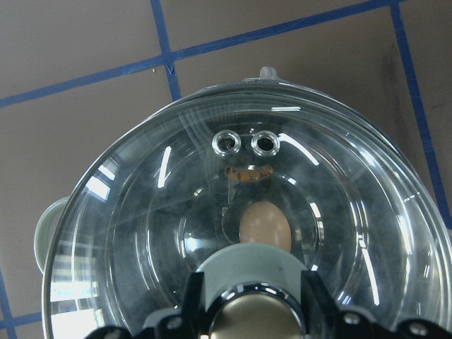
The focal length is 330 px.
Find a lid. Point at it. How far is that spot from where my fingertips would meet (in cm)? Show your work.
Where the fingertips would meet: at (252, 290), depth ~ 16.0 cm
Lid: at (223, 145), depth ~ 23.9 cm
Forward = object depth - fingertip depth = 23.9 - 16.0 = 7.9 cm
Right of the fingertips ~ -1.6 cm
Down from the fingertips ~ -7.6 cm
Straight-line distance = sqrt(forward**2 + right**2 + down**2) = sqrt(7.9**2 + (-1.6)**2 + (-7.6)**2) = 11.1 cm
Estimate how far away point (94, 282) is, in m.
0.223
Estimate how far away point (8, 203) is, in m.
0.356
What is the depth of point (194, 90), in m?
0.345
